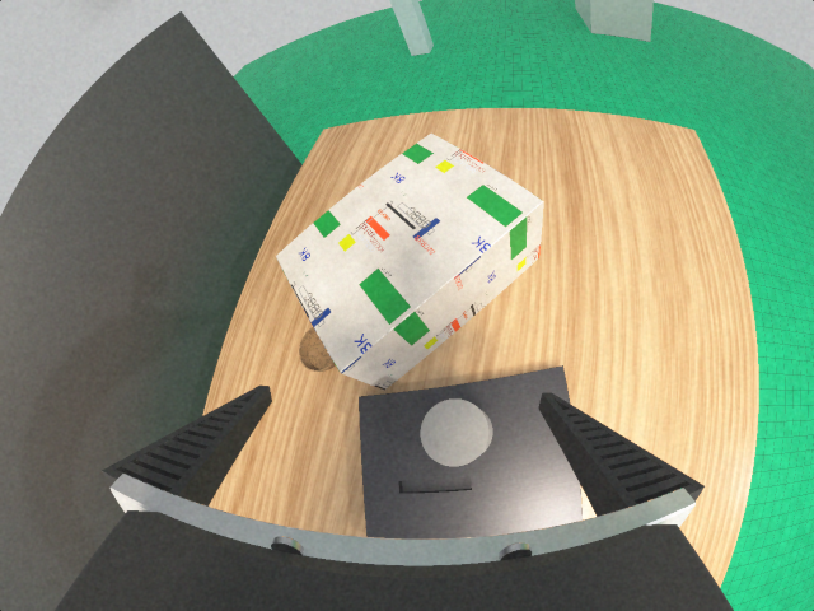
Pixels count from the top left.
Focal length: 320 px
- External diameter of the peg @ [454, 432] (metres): 0.050
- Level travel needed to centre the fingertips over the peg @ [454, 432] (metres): 0.012
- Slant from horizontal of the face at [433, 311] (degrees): 90
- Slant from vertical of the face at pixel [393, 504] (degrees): 90
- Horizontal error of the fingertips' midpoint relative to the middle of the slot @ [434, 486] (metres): 0.069
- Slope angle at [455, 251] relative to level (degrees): 0
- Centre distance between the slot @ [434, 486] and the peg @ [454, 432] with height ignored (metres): 0.057
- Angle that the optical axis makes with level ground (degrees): 61
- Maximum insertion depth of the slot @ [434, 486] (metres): 0.009
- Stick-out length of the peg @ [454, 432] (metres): 0.059
